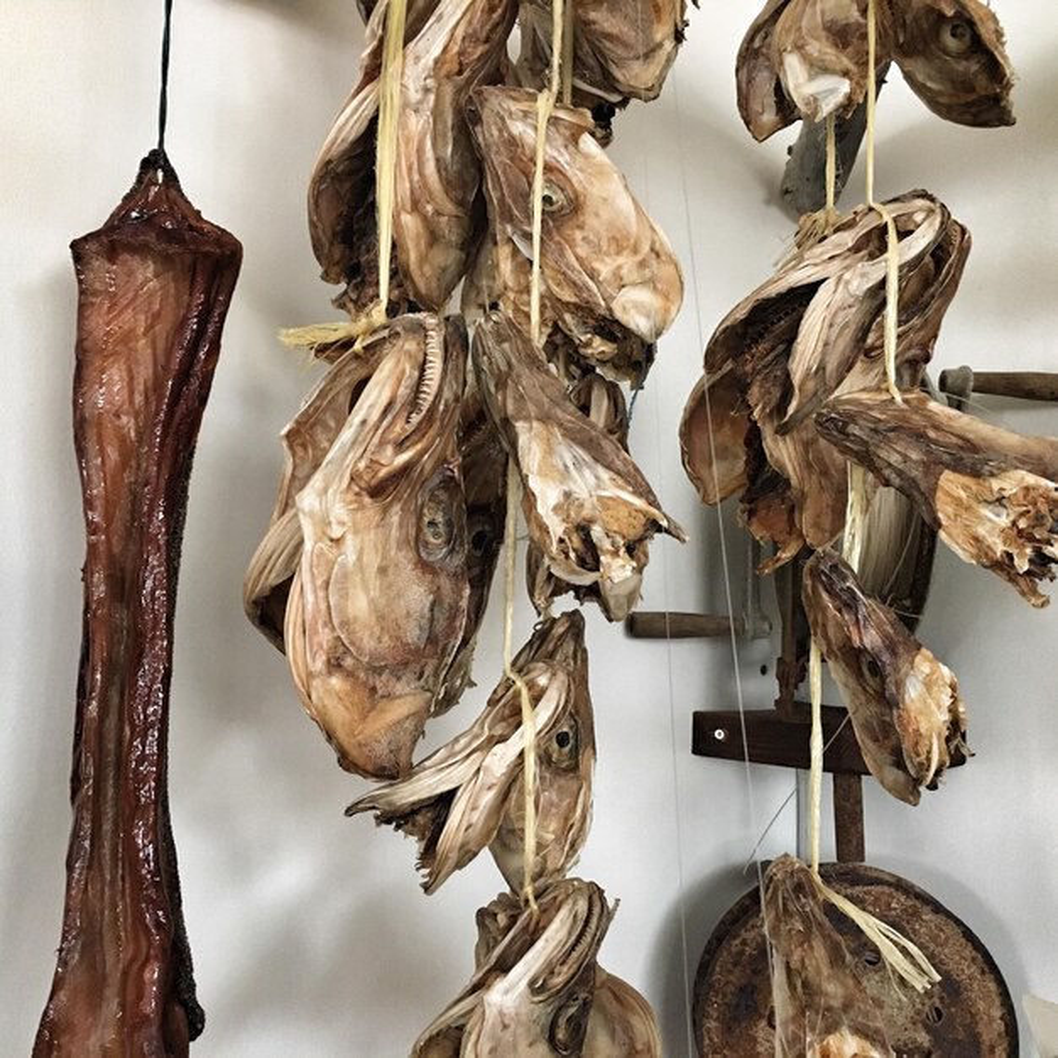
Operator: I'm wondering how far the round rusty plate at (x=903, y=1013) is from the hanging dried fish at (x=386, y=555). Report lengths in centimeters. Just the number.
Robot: 59.9
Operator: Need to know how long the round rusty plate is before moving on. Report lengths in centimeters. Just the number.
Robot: 23.4
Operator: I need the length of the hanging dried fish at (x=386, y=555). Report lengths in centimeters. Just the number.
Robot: 25.7
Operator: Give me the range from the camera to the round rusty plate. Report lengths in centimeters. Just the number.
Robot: 130.1
